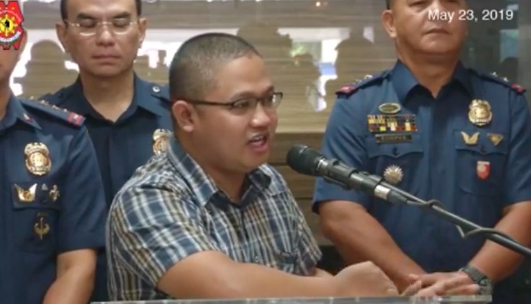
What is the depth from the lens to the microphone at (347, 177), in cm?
403.3
